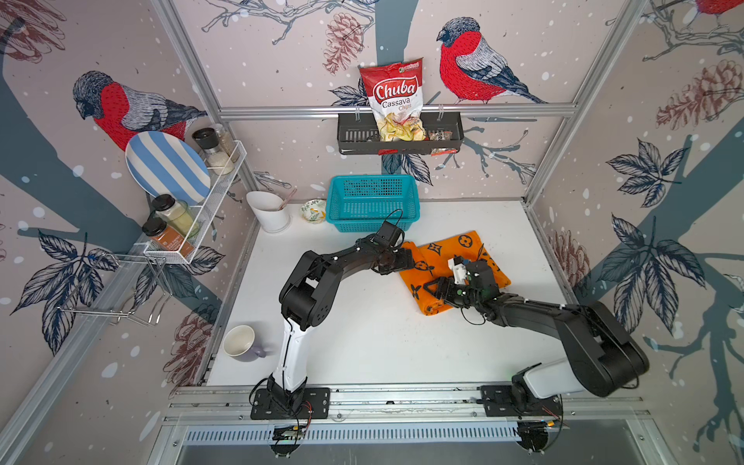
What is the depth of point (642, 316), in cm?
74.8
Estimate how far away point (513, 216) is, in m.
1.191
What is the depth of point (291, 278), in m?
0.572
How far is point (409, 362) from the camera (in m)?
0.831
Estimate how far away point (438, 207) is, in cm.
124.0
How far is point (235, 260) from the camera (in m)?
1.108
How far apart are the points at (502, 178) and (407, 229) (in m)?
0.491
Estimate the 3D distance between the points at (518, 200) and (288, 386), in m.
1.119
